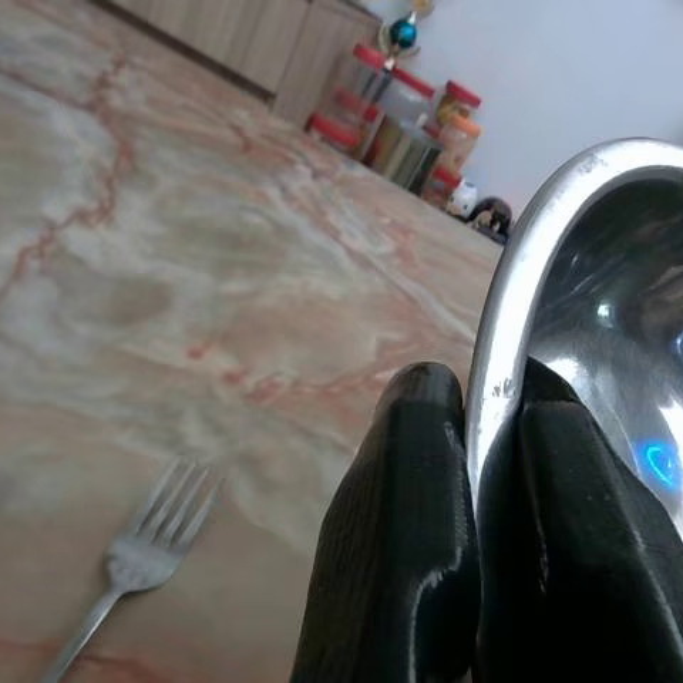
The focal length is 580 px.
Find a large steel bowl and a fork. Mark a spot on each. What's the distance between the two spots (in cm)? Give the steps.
Large steel bowl: at (678, 384), depth: about 17.1 cm
Fork: at (137, 564), depth: about 19.0 cm
Difference across the image: about 18.1 cm
Depth difference = 19.0 - 17.1 = 1.9 cm
Total distance = sqrt(difference across the image^2 + depth difference^2) = sqrt(18.1^2 + 1.9^2) = 18.2 cm
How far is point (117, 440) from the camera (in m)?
0.229
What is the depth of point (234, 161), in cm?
57.4
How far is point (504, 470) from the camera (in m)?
0.075
